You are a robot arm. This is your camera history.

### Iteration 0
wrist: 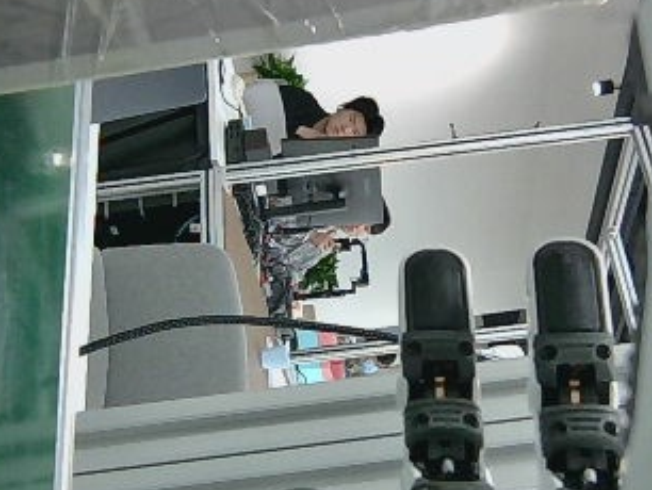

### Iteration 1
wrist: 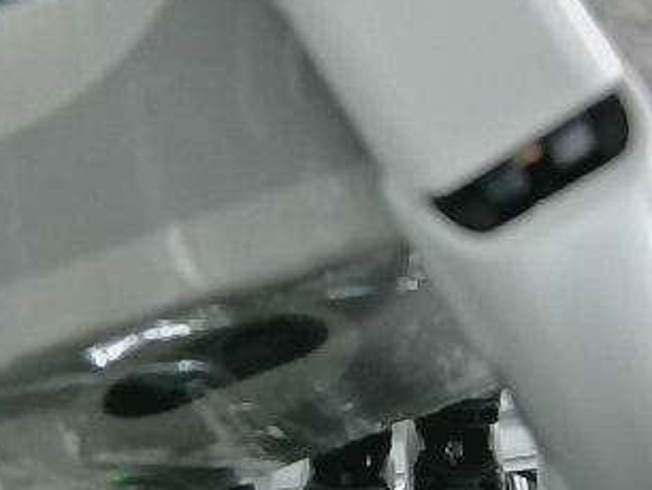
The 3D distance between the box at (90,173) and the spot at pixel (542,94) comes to 0.051 m.
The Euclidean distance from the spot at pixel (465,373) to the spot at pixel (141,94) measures 0.060 m.
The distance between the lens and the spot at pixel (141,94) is 0.108 m.
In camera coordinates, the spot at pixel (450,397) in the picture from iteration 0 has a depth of 0.217 m.
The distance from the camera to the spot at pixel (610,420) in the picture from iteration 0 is 0.209 m.
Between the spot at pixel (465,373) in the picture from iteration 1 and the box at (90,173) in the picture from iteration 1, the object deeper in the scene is the spot at pixel (465,373) in the picture from iteration 1.
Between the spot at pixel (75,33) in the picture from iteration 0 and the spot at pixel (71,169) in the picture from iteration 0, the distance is 0.124 m.
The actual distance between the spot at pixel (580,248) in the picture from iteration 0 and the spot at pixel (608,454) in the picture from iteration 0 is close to 0.052 m.
